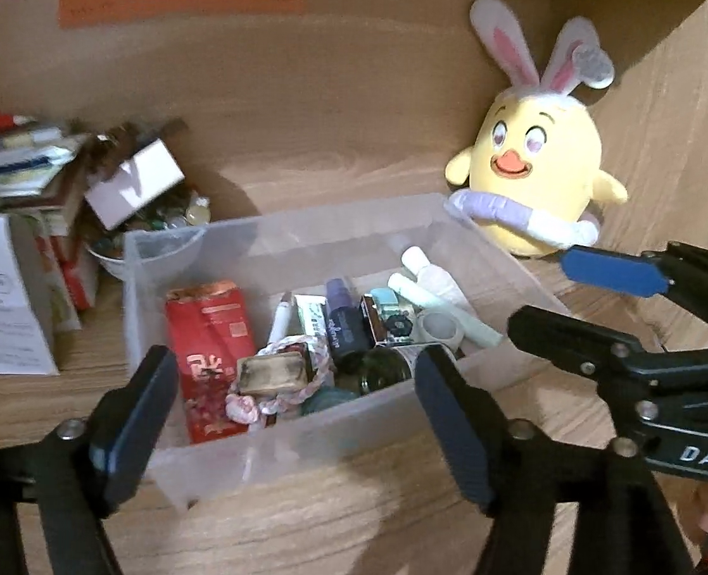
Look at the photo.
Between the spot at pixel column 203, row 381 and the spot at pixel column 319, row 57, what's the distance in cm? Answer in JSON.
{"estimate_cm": 28.7}
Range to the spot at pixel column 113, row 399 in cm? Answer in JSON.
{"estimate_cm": 7.8}
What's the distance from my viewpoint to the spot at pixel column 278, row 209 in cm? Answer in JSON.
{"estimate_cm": 39.1}
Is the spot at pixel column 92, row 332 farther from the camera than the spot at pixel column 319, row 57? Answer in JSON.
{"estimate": false}
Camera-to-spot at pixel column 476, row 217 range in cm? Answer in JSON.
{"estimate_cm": 37.2}
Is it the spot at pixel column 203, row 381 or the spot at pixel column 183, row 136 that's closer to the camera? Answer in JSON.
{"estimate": "spot at pixel column 203, row 381"}
